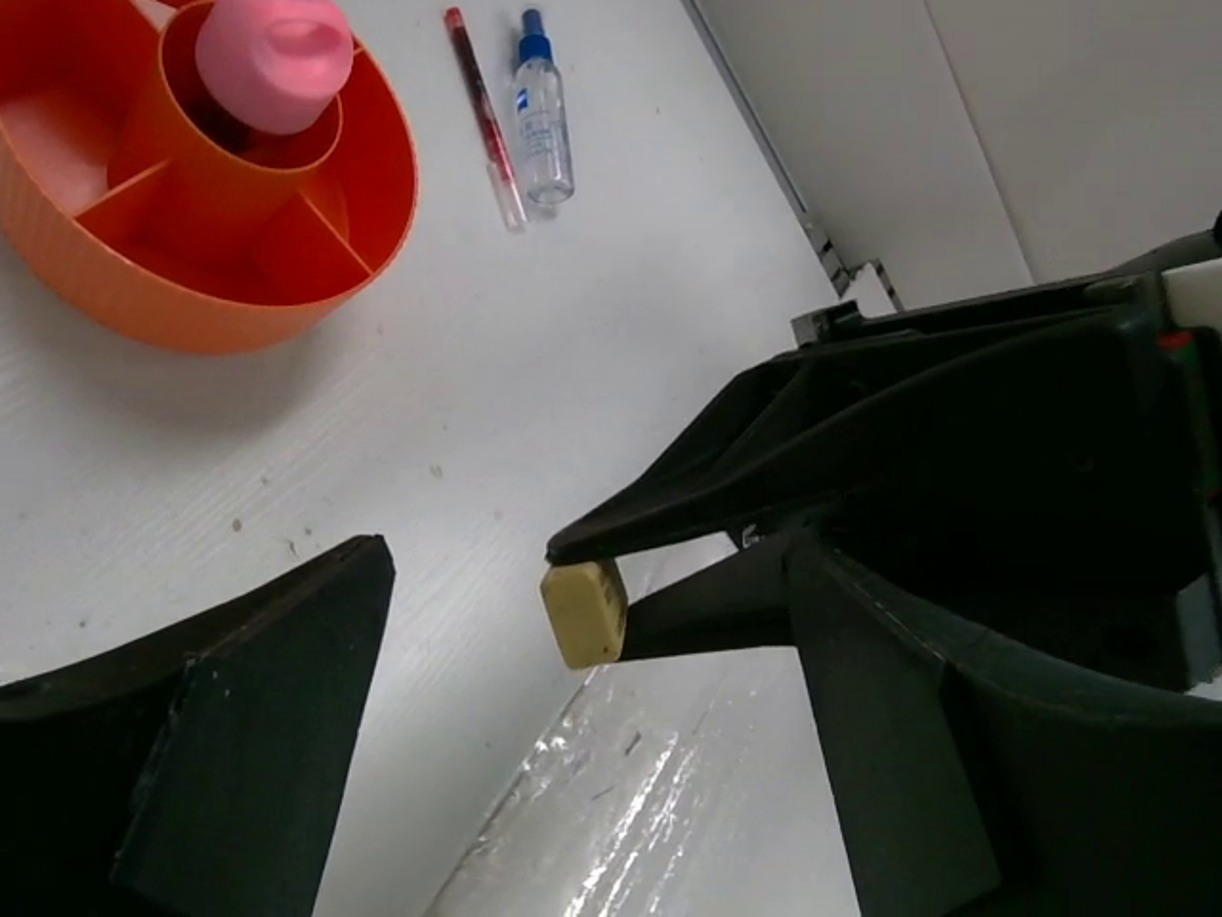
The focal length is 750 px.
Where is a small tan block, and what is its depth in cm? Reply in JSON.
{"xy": [583, 593], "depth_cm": 16.4}
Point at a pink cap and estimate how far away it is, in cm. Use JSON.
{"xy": [273, 58], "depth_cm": 22.9}
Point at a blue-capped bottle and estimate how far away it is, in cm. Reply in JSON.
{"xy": [545, 161], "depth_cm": 47.7}
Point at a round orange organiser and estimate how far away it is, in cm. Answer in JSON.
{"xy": [201, 243], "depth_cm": 30.1}
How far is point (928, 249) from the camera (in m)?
0.760
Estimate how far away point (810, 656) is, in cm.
13.4
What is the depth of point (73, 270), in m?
0.264
